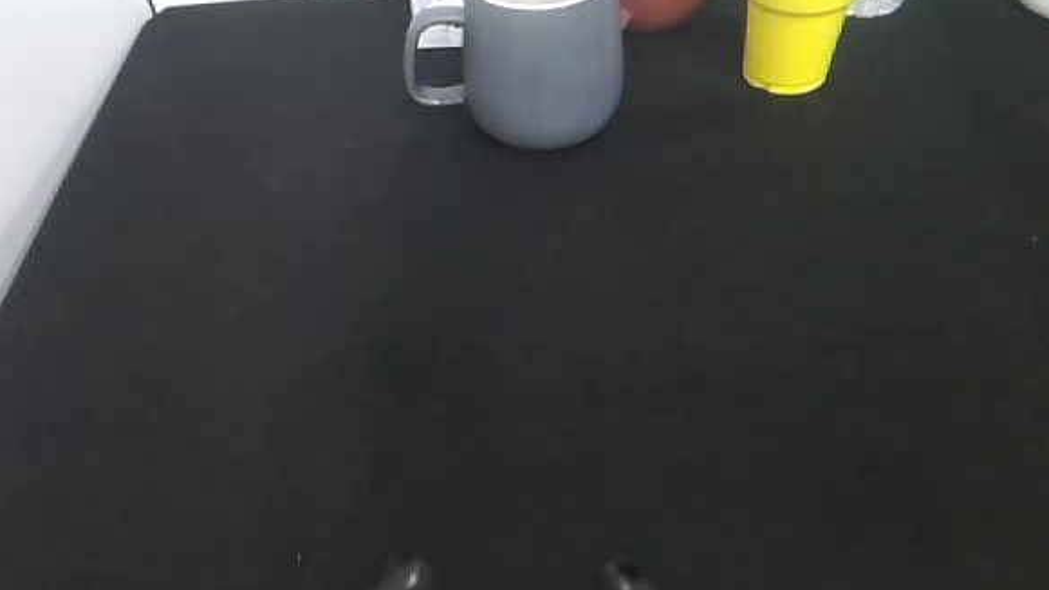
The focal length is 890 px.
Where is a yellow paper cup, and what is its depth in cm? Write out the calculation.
Location: (791, 24)
Endpoints: (746, 42), (836, 42)
Apparent size = 836 - 746 = 90 px
Actual size: about 4.8 cm
Depth = focal length * actual size / apparent size = 890 * 4.8 / 90 = 47.5 cm
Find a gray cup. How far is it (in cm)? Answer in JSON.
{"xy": [544, 47], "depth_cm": 44.8}
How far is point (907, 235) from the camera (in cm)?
42.5
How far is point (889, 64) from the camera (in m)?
0.527
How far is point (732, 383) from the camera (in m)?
0.371
